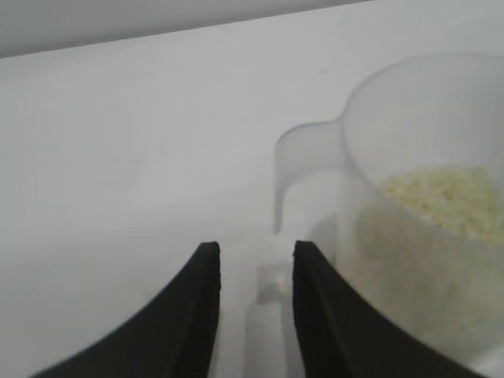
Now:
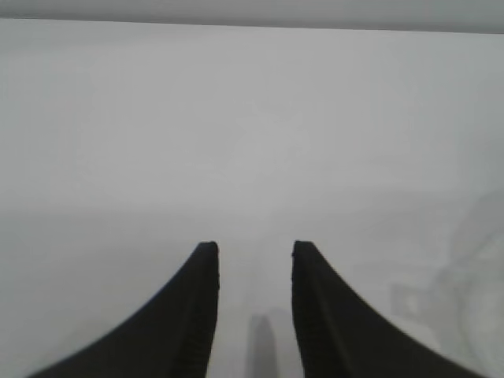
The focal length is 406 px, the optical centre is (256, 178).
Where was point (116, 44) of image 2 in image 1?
[18, 82]
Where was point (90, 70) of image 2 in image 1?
out of view
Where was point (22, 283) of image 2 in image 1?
out of view
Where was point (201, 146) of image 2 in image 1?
[105, 183]
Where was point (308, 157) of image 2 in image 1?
[230, 171]
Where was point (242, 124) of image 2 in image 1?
[155, 147]
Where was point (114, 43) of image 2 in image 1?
[16, 82]
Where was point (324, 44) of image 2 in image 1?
[252, 37]
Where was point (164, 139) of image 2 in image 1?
[62, 182]
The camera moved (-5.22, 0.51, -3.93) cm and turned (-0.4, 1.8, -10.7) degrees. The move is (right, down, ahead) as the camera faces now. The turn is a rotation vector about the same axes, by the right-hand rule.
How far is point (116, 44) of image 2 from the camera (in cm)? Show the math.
Match in image 1: (18, 82)
Lens distortion: small
With the camera's turn undone = (18, 82) rotated by (0.4, -1.8, 10.7) degrees = (23, 33)
Shift in x = 23 - 116 = -93 px
Pixels from centre = 23 - 256 = -233 px
Depth = (focal length * move right - pixels from centre * move ahead) / shift = (406 * (-5.22) - (-233) * (-3.93)) / (-93) = (-2119.32 - 915.69) / (-93) = -3035.01 / (-93) = 32.6 cm
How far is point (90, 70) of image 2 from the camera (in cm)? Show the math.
Match in image 1: out of view, so can't triangulate
Depth ~ 30.3 cm
